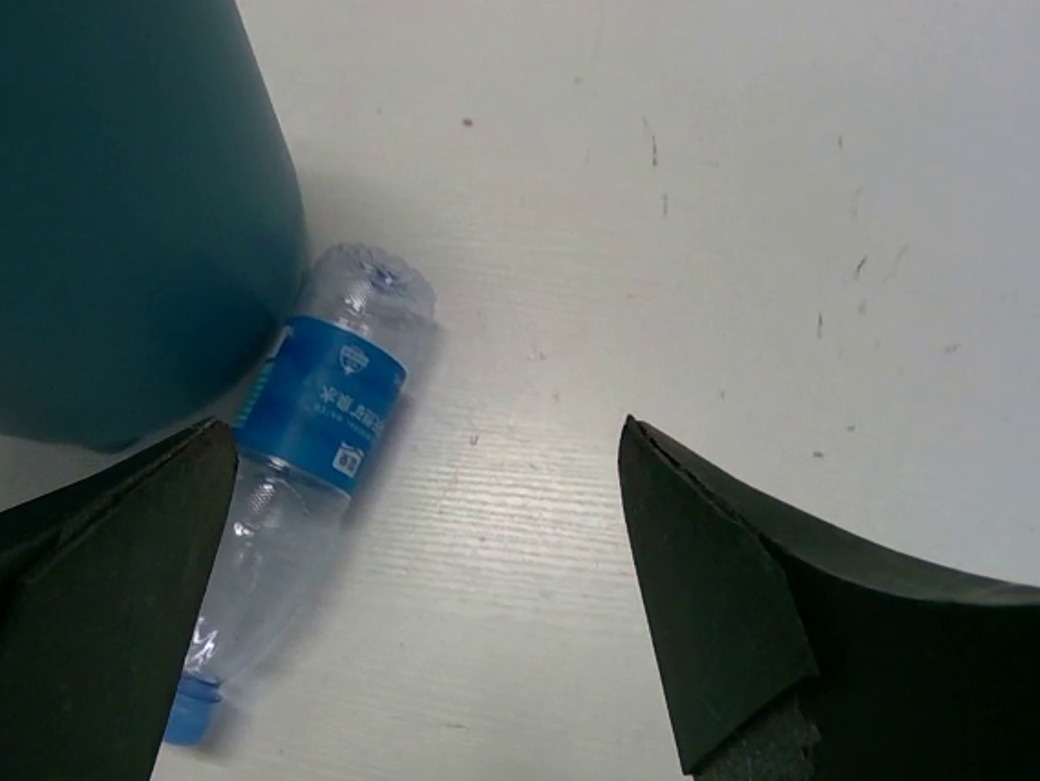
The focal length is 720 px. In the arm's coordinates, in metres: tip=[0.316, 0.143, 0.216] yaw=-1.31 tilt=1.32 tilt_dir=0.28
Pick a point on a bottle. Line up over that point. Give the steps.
Bottle: pixel (359, 330)
Going straight down, the gripper lands at: (483, 574)
Error right in the picture ≈ -0.053 m
Error up in the picture ≈ 0.102 m
Picture right, in the arm's axes = (cos(yaw), sin(yaw)) = (cos(-1.31), sin(-1.31)) = (0.258, -0.966)
Picture up, in the arm's axes = (-sin(yaw), cos(yaw)) = (0.966, 0.258)
Move = error right * picture right + error up * picture up = -0.053 * (0.258, -0.966) + 0.102 * (0.966, 0.258) = (0.085, 0.078) m
Goal = tip + move = (0.316, 0.143) + (0.085, 0.078) = (0.401, 0.221) m
Length of the move = sqrt(0.085^2 + 0.078^2) = 0.115 m
Lined up before moving (within 0.02 m)? 0.115 >= 0.02, so no
